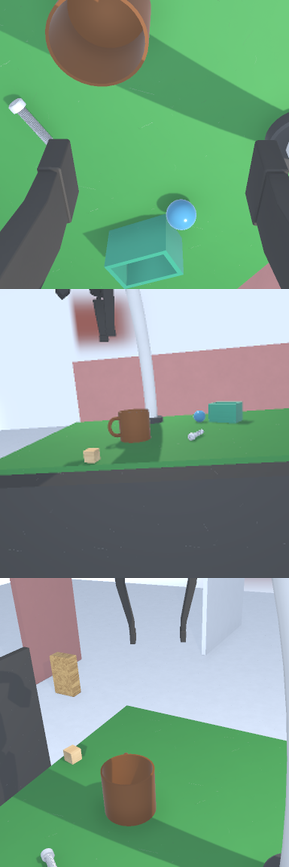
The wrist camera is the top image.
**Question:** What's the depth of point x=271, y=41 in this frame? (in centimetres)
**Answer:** roughly 39.9 centimetres

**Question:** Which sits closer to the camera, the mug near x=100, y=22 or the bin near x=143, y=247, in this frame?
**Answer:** the mug

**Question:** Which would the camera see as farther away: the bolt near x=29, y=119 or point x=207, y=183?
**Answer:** point x=207, y=183

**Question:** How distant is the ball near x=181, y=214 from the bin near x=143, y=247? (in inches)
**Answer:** roughly 3.1 inches

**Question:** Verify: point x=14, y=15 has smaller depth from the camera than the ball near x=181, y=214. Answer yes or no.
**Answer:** yes

